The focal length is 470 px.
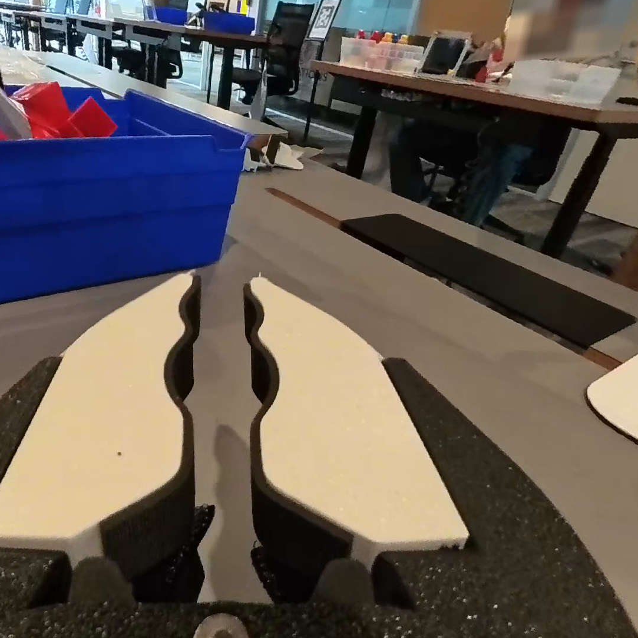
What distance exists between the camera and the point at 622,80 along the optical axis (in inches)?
127.12

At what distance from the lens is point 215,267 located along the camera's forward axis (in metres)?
0.378

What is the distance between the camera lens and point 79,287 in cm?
30.3

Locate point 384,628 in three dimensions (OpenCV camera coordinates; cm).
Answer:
(0.6, 3.2, 5.2)

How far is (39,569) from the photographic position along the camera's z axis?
53 millimetres

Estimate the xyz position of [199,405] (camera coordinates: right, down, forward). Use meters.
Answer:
(-0.064, 0.045, 0.237)

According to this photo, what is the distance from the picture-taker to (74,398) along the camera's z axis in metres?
0.077

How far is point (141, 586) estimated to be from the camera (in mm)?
154

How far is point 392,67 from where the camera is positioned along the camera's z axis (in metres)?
2.120

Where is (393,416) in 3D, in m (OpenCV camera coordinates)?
(0.011, 0.017, 0.085)

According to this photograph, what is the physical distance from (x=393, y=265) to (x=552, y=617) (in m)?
0.400

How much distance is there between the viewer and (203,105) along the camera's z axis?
0.899m

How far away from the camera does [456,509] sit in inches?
2.81

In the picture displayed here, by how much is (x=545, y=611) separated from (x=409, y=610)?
0.050 ft
